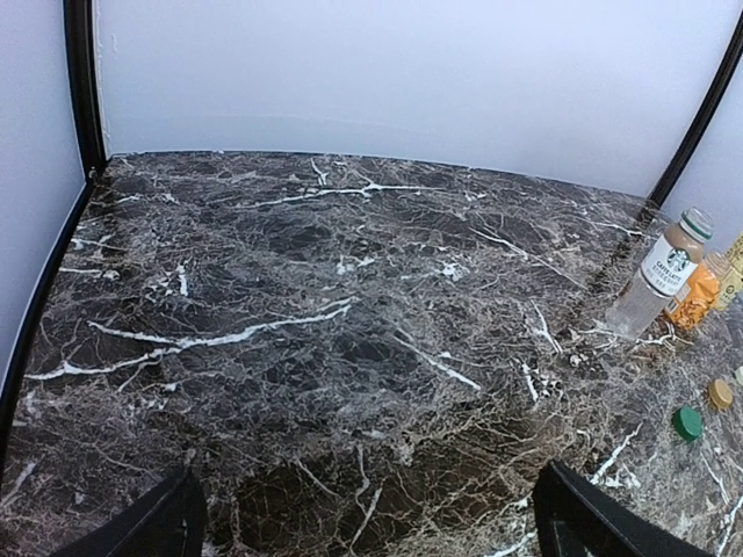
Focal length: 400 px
Q: How much lateral travel brings the tool tip in line with the green cap at (x=687, y=420)? Tell me briefly.
A: Something like 341 mm to the right.
Q: What about the bottle at (x=675, y=258), within 200 mm of the jaw tips?
A: No.
Q: Report the depth value at the green cap at (x=687, y=420). Tell me briefly.
A: 303 mm or so.
